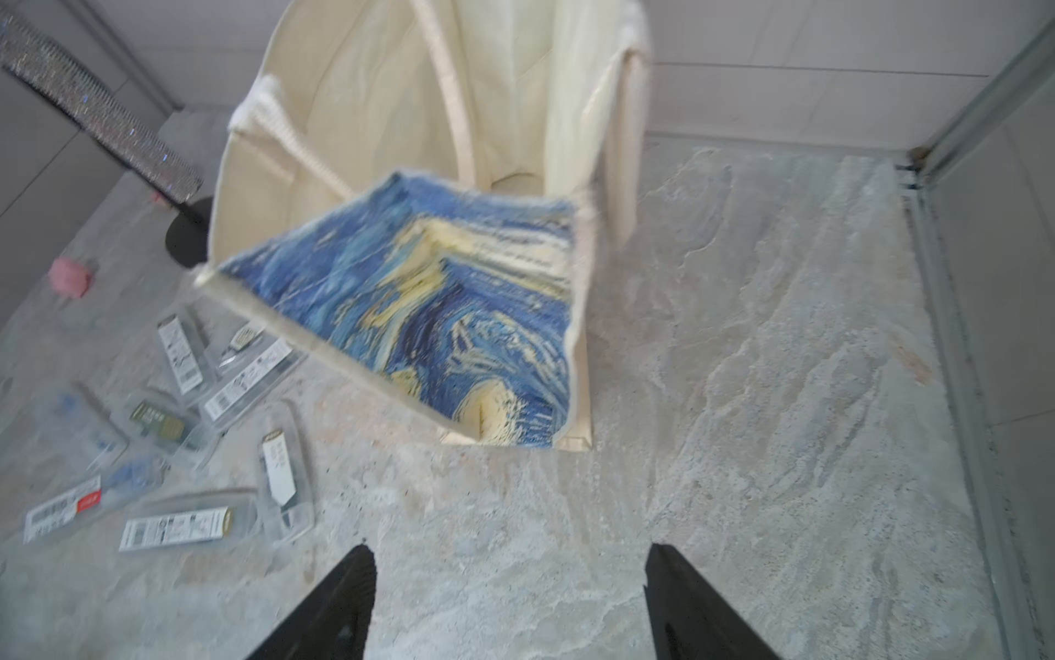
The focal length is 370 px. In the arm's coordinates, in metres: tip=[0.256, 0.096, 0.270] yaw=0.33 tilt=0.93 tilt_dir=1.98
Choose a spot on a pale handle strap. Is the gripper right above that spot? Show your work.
Pale handle strap: at (258, 115)
Going straight down, the gripper lands at: (543, 549)
Gap right in the image: about -0.121 m
Gap up in the image: about 0.169 m
Image right, in the arm's axes = (cos(yaw), sin(yaw)) = (cos(0.33), sin(0.33)) = (0.946, 0.324)
Image up, in the arm's axes = (-sin(yaw), cos(yaw)) = (-0.324, 0.946)
Move = gap right * image right + gap up * image up = -0.121 * (0.946, 0.324) + 0.169 * (-0.324, 0.946) = (-0.169, 0.121) m
Target = tip + move = (0.256, 0.096) + (-0.169, 0.121) = (0.087, 0.217) m
Length of the move = sqrt((-0.169)^2 + 0.121^2) = 0.208 m
Lined up (within 0.02 m)? 0.208 >= 0.02, so no
